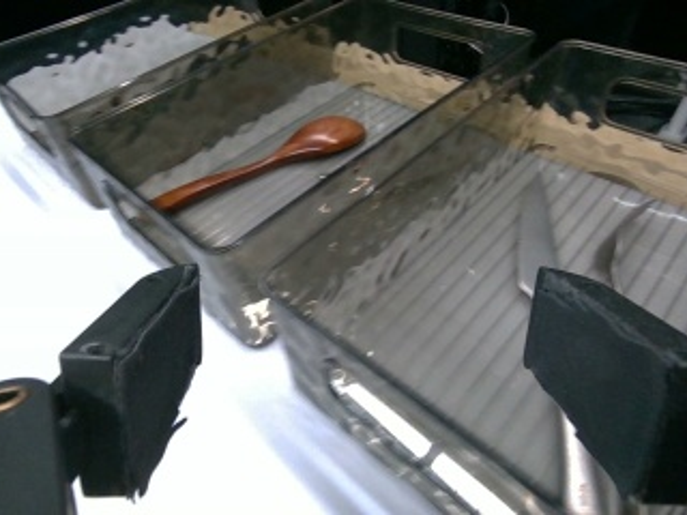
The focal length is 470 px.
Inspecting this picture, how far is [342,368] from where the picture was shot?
0.167 meters

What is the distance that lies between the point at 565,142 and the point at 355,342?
0.687 feet

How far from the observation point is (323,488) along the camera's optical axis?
19.3 centimetres

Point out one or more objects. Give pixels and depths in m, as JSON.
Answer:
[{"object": "knife", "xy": [537, 230], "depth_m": 0.285}]

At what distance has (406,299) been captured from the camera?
10.24 inches

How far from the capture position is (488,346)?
237 millimetres

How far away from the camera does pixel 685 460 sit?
0.069 metres

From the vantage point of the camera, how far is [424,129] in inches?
9.94

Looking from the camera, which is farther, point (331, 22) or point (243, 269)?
point (331, 22)

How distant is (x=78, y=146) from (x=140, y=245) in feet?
0.226

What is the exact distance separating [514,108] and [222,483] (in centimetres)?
26.5

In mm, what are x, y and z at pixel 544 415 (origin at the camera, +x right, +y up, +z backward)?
(88, -70, -210)

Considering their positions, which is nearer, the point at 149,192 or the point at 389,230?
the point at 389,230

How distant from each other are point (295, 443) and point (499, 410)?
0.304ft

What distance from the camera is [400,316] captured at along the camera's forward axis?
9.95 inches

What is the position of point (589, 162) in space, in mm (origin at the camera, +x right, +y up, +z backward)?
(166, 65, -325)

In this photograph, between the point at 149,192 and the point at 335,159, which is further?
the point at 335,159

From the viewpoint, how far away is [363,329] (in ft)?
0.817
